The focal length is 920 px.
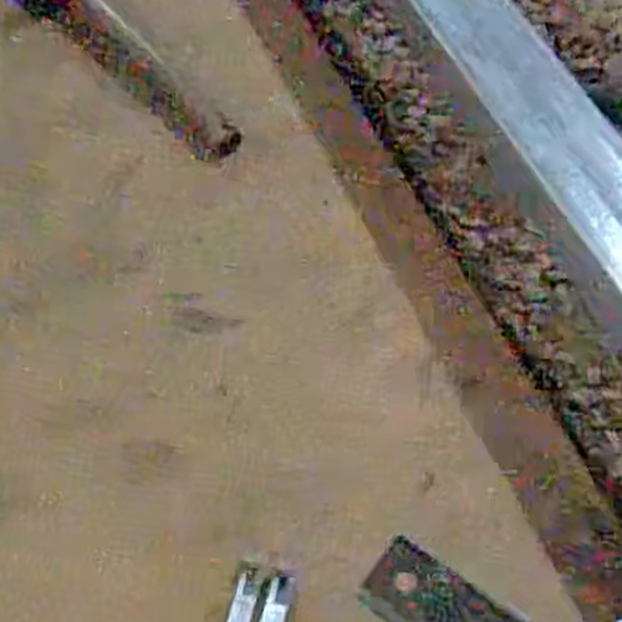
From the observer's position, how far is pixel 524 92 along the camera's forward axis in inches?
27.57

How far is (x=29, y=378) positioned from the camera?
744 mm

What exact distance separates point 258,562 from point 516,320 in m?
0.316

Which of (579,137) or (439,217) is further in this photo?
(439,217)

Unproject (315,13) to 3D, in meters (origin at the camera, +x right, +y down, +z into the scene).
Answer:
(0.005, -0.317, 0.976)

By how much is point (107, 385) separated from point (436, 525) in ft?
0.922

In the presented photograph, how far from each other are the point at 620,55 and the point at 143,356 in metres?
0.587

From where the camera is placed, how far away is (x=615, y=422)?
77.0 cm

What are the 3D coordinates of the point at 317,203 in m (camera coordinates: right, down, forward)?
(0.006, -0.099, 0.844)

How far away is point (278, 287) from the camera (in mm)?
799

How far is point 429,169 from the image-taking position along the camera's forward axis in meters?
0.886

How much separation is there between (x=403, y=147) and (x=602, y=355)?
276 millimetres

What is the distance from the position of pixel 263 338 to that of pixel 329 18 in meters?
0.396

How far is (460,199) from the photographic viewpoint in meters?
0.875

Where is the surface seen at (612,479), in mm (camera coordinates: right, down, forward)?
(244, 136, 741)

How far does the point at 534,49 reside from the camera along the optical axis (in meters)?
0.724

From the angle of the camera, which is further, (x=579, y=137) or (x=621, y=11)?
(x=621, y=11)

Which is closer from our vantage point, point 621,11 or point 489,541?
point 489,541

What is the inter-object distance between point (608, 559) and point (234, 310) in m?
0.359

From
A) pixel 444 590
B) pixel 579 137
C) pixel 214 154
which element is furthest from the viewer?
pixel 214 154

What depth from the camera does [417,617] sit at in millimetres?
505

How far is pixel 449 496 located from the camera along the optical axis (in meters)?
0.696

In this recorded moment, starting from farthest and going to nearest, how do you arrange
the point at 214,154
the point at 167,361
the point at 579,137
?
the point at 214,154 → the point at 167,361 → the point at 579,137
